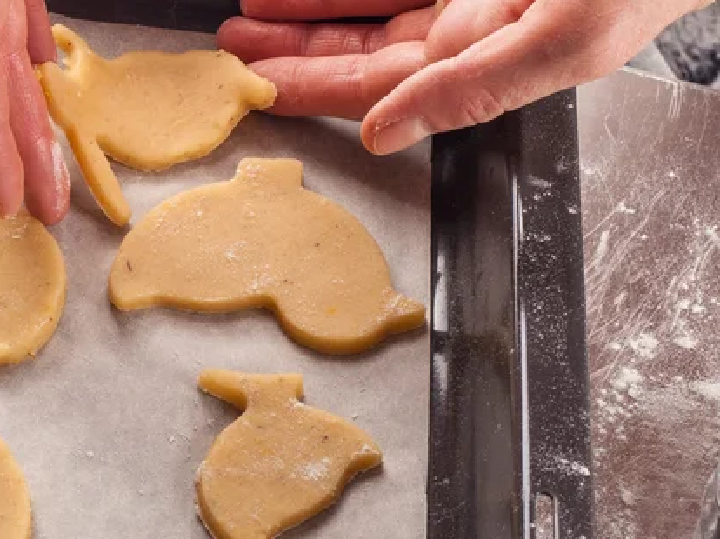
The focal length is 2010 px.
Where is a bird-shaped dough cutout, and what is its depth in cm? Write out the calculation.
Location: (265, 259)
Edges: (133, 232), (421, 305)
Size in pixels = sqrt((421 - 133)^2 + (305 - 232)^2) = 297 px
Physical size ≈ 9.0 cm
Depth = focal length * physical size / size in pixels = 2010 * 9.0 / 297 = 60.9 cm
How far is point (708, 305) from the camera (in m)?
0.632
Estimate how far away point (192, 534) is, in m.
0.562
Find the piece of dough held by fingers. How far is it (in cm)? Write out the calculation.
Location: (145, 108)
Edges: (54, 119), (273, 94)
Size in pixels = sqrt((273 - 54)^2 + (119 - 94)^2) = 220 px
Physical size ≈ 7.0 cm
Depth = focal length * physical size / size in pixels = 2010 * 7.0 / 220 = 64.0 cm
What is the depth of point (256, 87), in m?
0.642
